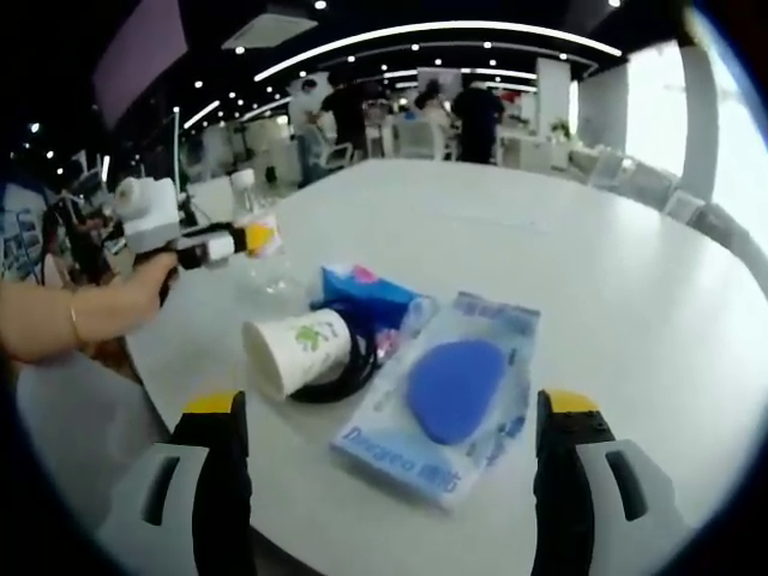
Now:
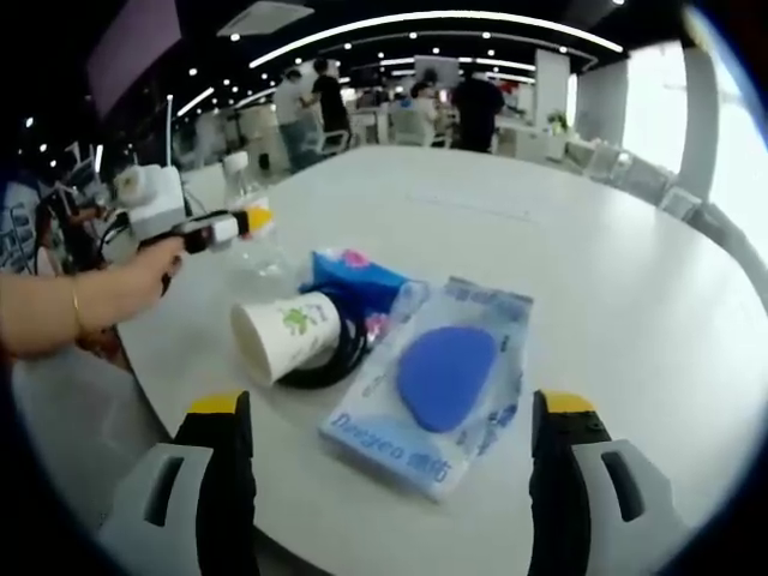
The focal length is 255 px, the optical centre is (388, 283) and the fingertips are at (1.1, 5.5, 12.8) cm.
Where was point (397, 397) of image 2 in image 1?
[408, 411]
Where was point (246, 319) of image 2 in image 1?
[258, 336]
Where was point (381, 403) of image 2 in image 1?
[391, 417]
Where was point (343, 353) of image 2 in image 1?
[354, 368]
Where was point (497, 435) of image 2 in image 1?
[506, 446]
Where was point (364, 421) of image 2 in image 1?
[375, 435]
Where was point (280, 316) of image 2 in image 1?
[292, 333]
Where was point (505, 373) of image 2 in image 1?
[513, 386]
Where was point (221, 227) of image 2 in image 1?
[216, 245]
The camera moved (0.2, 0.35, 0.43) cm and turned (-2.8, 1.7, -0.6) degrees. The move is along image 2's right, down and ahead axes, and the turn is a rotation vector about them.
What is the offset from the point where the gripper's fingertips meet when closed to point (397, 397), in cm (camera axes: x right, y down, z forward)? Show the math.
In image 1: (408, 411)
Lens distortion: small
Without the rotation = (408, 411) rotated by (2.8, -1.7, 0.6) degrees = (399, 396)
Disparity in x = 399 - 397 = 2 px, too small to triangulate
Depth ≈ 18.8 cm
Right of the camera ≈ 0.7 cm
Down from the camera ≈ 9.1 cm
From the fingertips = (right, down, depth) - fingertips = (0.7, 9.1, 18.8) - (1.1, 5.5, 12.8) = (-0.4, 3.6, 6.0) cm
Would the fingertips close on that exact spot? no
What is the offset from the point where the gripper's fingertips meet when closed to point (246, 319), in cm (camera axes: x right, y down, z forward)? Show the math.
In image 1: (258, 336)
Lens distortion: too large to triangulate
Depth ≈ 16.7 cm
Right of the camera ≈ -10.6 cm
Down from the camera ≈ 2.7 cm
From the fingertips = (right, down, depth) - fingertips = (-10.6, 2.7, 16.7) - (1.1, 5.5, 12.8) = (-11.7, -2.8, 3.9) cm
Would the fingertips close on that exact spot? no
